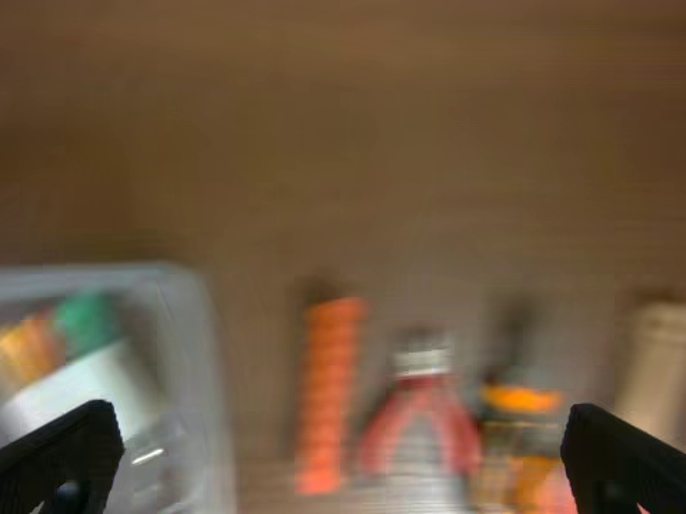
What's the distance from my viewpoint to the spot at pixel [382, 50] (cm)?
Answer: 28.6
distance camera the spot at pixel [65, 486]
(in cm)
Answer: 7.8
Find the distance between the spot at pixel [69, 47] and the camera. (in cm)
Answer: 25.9
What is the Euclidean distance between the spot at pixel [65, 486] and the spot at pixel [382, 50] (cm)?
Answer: 27.7
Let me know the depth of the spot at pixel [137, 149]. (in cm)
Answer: 26.9
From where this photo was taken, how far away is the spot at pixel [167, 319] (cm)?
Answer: 27.9
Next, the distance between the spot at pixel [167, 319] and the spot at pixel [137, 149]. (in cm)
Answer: 10.3
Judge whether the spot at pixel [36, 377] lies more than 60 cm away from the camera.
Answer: no
